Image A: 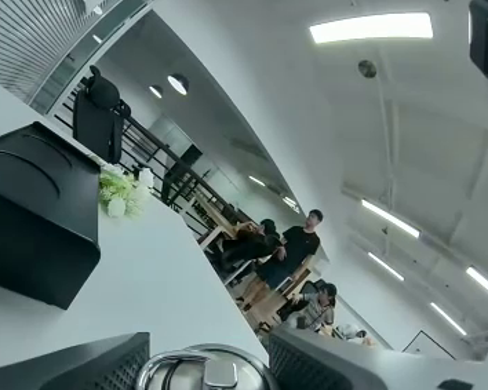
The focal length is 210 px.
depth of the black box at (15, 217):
0.09 metres
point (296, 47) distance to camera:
3.15 metres
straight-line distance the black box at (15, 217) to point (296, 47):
4.04 metres
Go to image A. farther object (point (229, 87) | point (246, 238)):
point (229, 87)
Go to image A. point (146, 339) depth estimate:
0.07 metres
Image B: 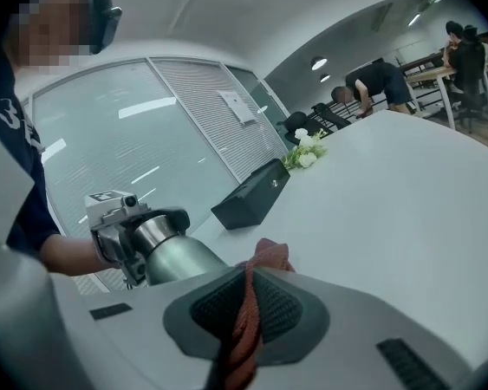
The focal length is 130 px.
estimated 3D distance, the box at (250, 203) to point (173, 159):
0.77 metres
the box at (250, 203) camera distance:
0.29 metres
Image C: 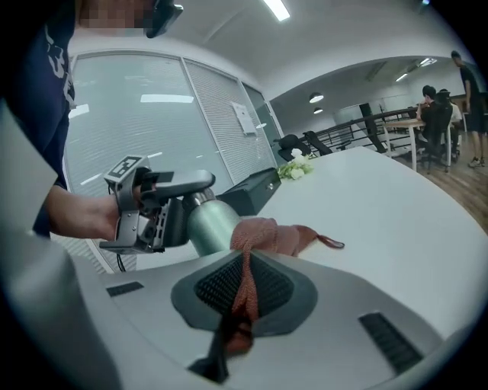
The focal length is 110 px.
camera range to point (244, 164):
1.29 metres
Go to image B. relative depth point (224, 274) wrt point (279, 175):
-0.31 metres
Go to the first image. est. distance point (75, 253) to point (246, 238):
2.56 metres
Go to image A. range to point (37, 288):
0.11 metres
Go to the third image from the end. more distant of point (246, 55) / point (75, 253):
point (246, 55)
